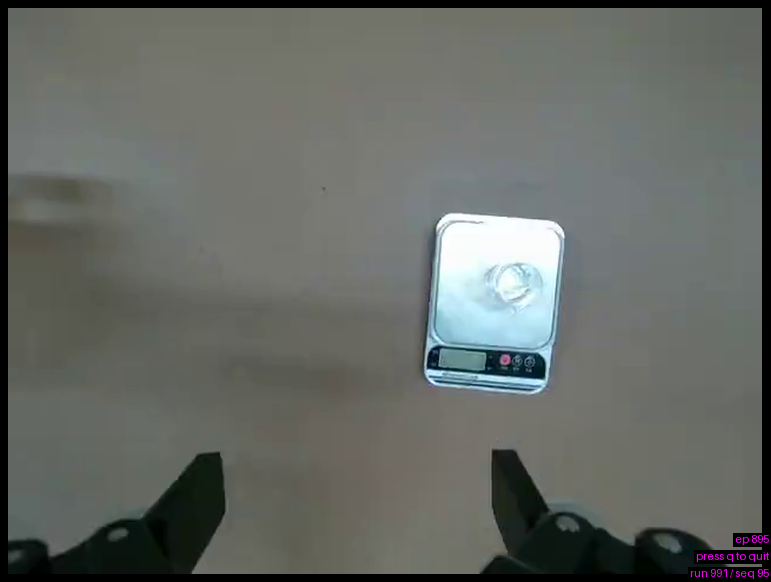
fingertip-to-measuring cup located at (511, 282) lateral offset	149 millimeters right.
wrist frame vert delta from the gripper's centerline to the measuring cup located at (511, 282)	25 millimeters up.
